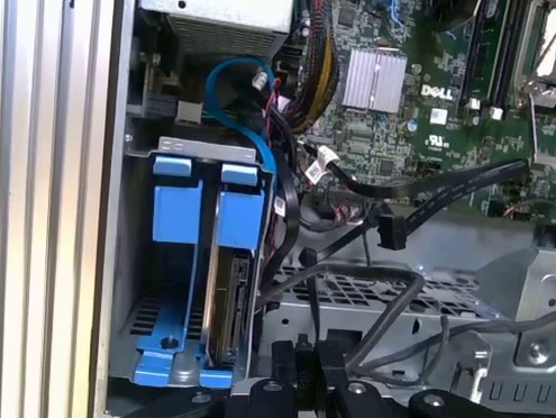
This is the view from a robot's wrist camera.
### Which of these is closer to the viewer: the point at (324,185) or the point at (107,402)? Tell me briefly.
The point at (107,402) is closest.

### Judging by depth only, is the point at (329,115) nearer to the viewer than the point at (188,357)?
Nope

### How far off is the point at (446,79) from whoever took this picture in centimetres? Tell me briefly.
Close to 35cm.

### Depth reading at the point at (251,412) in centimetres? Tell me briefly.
Roughly 10cm.

